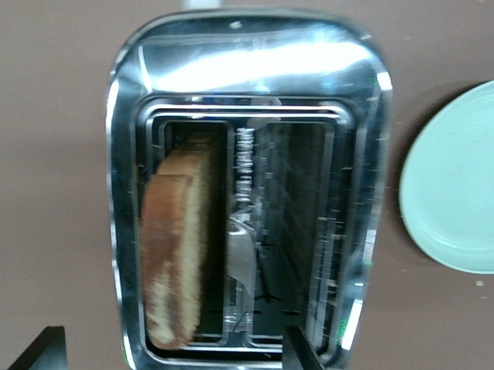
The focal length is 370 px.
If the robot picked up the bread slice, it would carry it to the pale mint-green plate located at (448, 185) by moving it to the right in the frame.
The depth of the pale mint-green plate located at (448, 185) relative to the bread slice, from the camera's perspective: farther.
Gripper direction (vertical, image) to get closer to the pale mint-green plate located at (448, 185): up.
